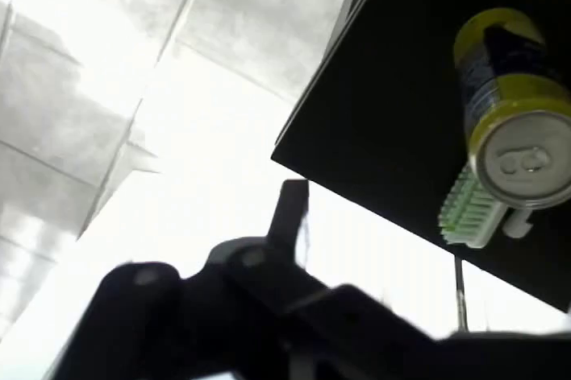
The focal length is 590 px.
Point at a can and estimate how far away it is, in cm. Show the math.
Pixel: (529, 130)
Edges: (466, 137), (563, 85)
Apparent span = √((563 - 466)² + (137 - 85)²) = 110 px
Real span ≈ 5.1 cm
Distance from the camera = focal length × real span / apparent span = 590 × 5.1 / 110 = 27.4 cm
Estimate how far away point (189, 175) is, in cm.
136.6
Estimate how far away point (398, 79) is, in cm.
40.9
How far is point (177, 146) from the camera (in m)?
1.331
